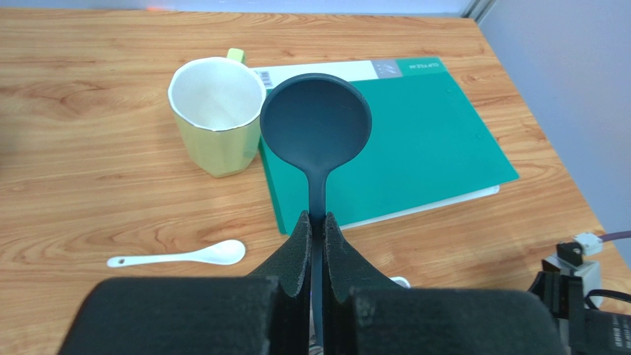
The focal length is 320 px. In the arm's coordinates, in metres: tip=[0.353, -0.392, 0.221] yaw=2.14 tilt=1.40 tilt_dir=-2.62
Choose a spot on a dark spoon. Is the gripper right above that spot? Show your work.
Dark spoon: pixel (315, 122)
Spot straight below the gripper: (318, 221)
Gap right in the image ≈ -0.010 m
Gap up in the image ≈ 0.024 m
Image right, in the arm's axes = (cos(yaw), sin(yaw)) = (cos(2.14), sin(2.14)) = (-0.539, 0.842)
Image up, in the arm's axes = (-sin(yaw), cos(yaw)) = (-0.842, -0.539)
Move = gap right × image right + gap up × image up = -0.010 × (-0.539, 0.842) + 0.024 × (-0.842, -0.539) = (-0.015, -0.021) m
Target = tip + move = (0.353, -0.392) + (-0.015, -0.021) = (0.338, -0.413) m
Length of the move = √((-0.015)² + (-0.021)²) = 0.026 m
Lined up (within 0.02 m)? 0.026 ≥ 0.02, so no
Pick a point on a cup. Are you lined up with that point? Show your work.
Cup: pixel (211, 115)
Spot straight below the gripper: (318, 221)
Gap right in the image ≈ -0.087 m
Gap up in the image ≈ 0.178 m
Image right, in the arm's axes = (cos(yaw), sin(yaw)) = (cos(2.14), sin(2.14)) = (-0.539, 0.842)
Image up, in the arm's axes = (-sin(yaw), cos(yaw)) = (-0.842, -0.539)
Move = gap right × image right + gap up × image up = -0.087 × (-0.539, 0.842) + 0.178 × (-0.842, -0.539) = (-0.103, -0.169) m
Target = tip + move = (0.353, -0.392) + (-0.103, -0.169) = (0.250, -0.561) m
Length of the move = √((-0.103)² + (-0.169)²) = 0.198 m
Lined up (within 0.02 m)? 0.198 ≥ 0.02, so no
